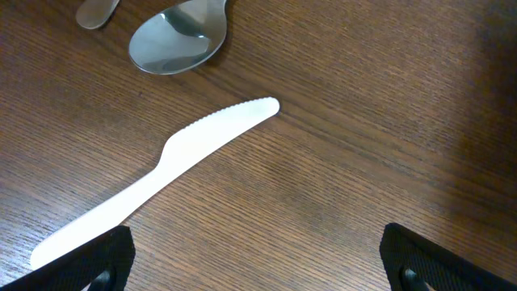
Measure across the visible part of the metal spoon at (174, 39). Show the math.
Actual size ≈ 6.0 cm
Edges: (130, 56), (226, 21)
Apparent size = √((226 − 130)² + (56 − 21)²) = 102 px
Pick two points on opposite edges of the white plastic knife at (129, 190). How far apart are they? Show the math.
Actual size ≈ 17.1 cm
Edges: (31, 260), (260, 98)
Apparent size = √((260 − 31)² + (260 − 98)²) = 281 px
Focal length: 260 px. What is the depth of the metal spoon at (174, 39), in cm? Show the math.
Depth = focal length × actual size ÷ apparent size = 260 × 6.0 ÷ 102 = 15.3 cm
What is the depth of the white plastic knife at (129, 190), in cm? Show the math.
Depth = focal length × actual size ÷ apparent size = 260 × 17.1 ÷ 281 = 15.8 cm
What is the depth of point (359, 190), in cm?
16.0
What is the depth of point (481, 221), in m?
0.158
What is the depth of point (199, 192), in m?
0.161
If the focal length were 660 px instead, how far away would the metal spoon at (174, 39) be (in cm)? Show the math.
Depth = focal length × actual size ÷ apparent size = 660 × 6.0 ÷ 102 = 38.8 cm
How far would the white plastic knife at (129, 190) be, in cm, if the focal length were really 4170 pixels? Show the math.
Depth = focal length × actual size ÷ apparent size = 4170 × 17.1 ÷ 281 = 253.8 cm
